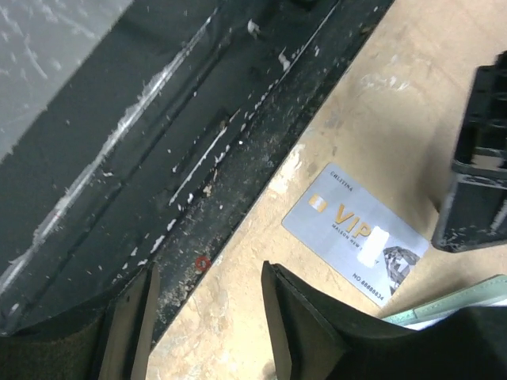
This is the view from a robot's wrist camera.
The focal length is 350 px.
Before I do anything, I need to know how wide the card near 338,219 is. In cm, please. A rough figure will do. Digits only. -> 5
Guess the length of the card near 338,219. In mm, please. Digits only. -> 86
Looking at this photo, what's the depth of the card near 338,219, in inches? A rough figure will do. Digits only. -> 9
